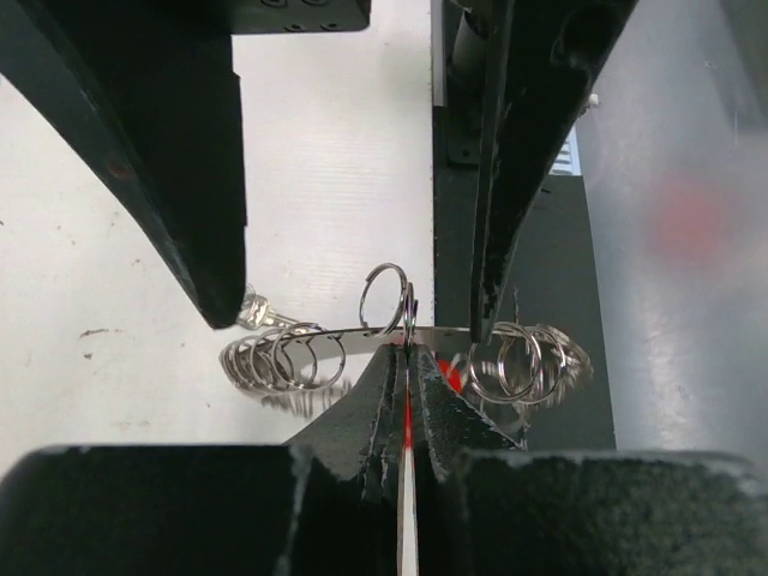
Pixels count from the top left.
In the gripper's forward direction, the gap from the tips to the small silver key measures 0.130 m.
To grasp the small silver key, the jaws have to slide left.
